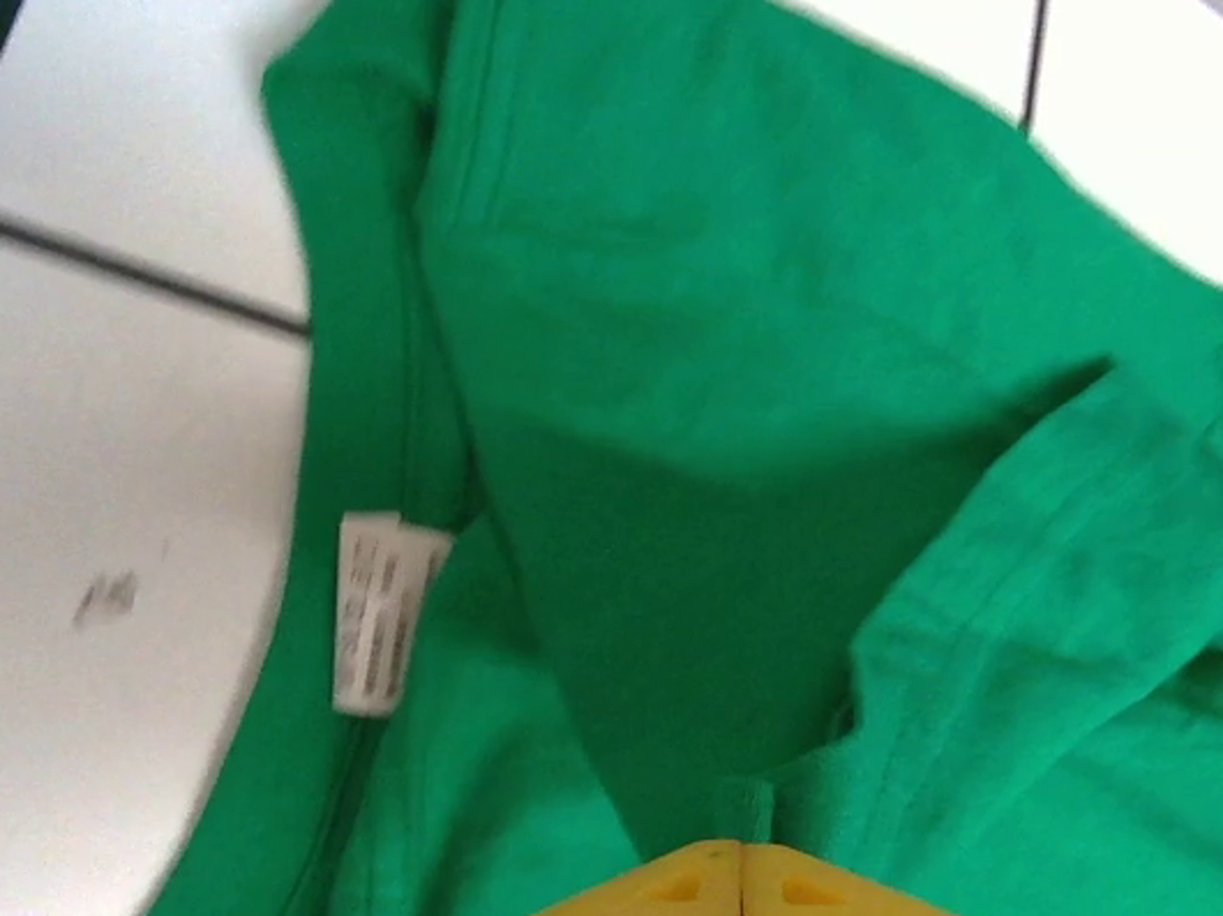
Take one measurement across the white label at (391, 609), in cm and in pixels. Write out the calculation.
True size ≈ 3.4 cm
Endpoints: (386, 715), (396, 513)
Size in pixels = √((396 - 386)² + (715 - 513)²) = 202 px
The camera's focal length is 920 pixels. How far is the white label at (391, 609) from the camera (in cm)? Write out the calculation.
Distance from the camera = focal length · true size / size in pixels = 920 · 3.4 / 202 = 15.5 cm
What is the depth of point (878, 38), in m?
0.218
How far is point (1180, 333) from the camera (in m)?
0.249
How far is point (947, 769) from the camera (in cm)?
18.3
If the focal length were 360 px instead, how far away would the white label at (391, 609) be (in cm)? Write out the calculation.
Distance from the camera = focal length · true size / size in pixels = 360 · 3.4 / 202 = 6.1 cm
